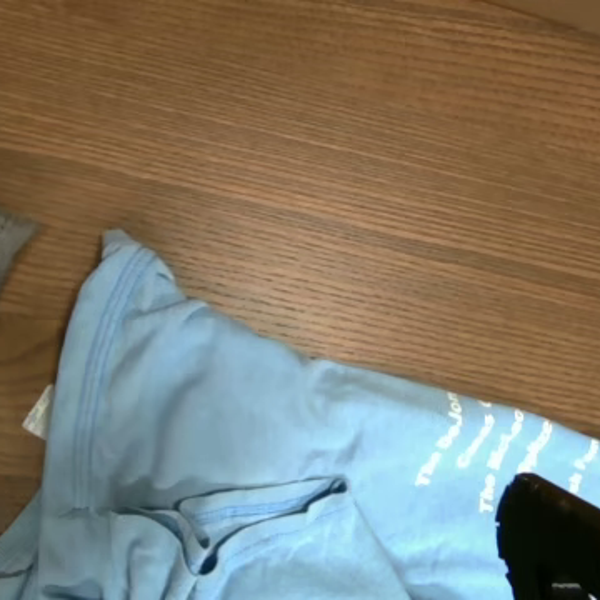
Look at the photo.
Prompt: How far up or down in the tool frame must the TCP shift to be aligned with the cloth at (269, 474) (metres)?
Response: down: 0.137 m

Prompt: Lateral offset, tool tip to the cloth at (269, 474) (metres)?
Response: right: 0.012 m

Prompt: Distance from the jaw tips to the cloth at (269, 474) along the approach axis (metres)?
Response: roughly 0.148 m

